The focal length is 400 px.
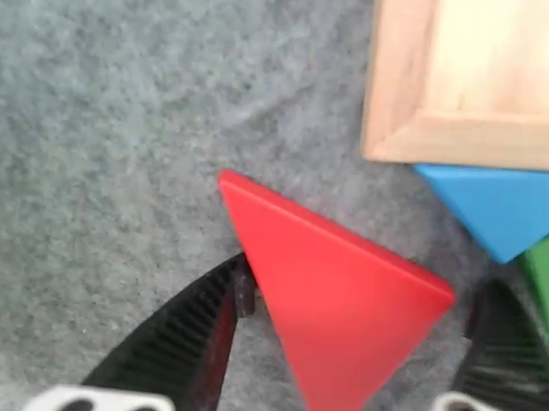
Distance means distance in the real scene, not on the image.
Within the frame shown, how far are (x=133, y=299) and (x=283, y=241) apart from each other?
55 millimetres

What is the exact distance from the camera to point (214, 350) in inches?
3.64

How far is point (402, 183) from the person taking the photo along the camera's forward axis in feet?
0.338

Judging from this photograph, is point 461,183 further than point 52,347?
No

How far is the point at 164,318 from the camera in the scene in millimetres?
94

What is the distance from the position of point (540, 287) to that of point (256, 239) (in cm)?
7.5

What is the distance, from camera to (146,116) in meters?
0.099

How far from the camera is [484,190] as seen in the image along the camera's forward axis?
0.095 metres

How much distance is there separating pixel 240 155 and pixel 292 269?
0.034 meters

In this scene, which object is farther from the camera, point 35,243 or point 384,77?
point 35,243

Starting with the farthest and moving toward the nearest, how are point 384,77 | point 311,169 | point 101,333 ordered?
point 101,333
point 311,169
point 384,77

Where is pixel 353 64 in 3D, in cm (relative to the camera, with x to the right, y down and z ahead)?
(1.8, -3.1, 9.0)

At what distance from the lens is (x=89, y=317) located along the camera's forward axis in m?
0.131

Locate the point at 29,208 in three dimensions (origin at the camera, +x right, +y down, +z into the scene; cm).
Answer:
(-6.9, 0.1, 11.3)

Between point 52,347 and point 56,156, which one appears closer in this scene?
point 56,156

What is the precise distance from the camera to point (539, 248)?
0.101 meters

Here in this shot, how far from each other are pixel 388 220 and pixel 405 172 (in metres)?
0.014

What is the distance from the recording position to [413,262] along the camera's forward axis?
11.3 centimetres

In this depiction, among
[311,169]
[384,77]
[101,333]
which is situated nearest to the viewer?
[384,77]

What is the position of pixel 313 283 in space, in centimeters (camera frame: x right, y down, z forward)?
(1.1, 2.2, 11.2)

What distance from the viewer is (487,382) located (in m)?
0.080

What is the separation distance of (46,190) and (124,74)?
4.1 centimetres

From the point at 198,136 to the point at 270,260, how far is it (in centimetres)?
3.8
